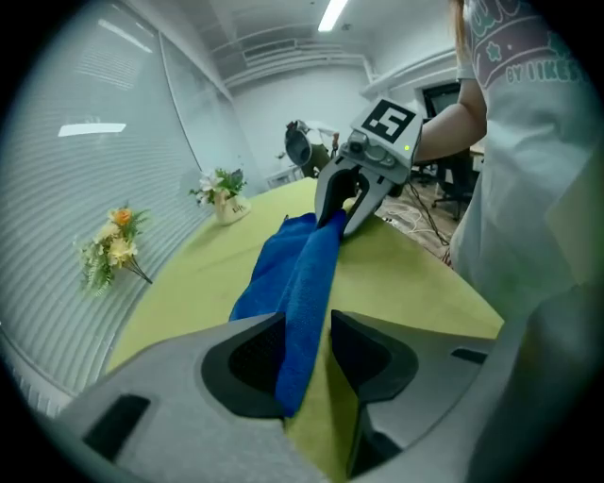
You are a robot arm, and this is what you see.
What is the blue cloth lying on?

A yellow-green tabletop

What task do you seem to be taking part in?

Folding a blue cloth

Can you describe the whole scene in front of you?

My gripper jaws are in the foreground, close to a blue cloth on a yellow-green table, and another gripper with a black-and-white marker is at the cloth's far end. A person in a light printed top stands on the right. Flowers are on the left, near a wall with horizontal stripes, and the room has ceiling lights.

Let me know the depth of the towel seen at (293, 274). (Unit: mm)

138

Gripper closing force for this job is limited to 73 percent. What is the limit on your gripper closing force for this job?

73 percent

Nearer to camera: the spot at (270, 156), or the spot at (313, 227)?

spot at (313, 227)

